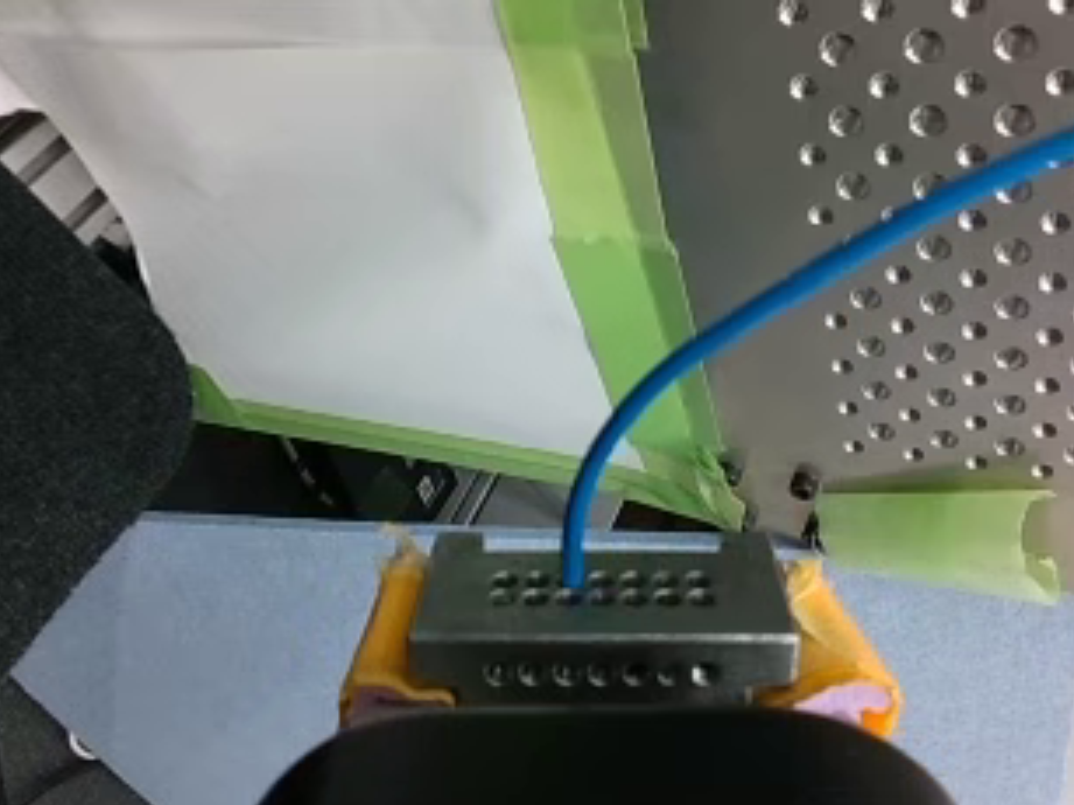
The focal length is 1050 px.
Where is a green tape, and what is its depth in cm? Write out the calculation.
Position in the image: (939, 537)
Opposite edges: (827, 546), (1023, 546)
Size in the image = 1023 - 827 = 196 px
Physical size: about 7.4 cm
Depth = focal length * physical size / size in the image = 1050 * 7.4 / 196 = 39.6 cm
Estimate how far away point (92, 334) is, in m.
0.506
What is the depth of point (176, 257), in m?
0.486
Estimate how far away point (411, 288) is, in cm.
40.7
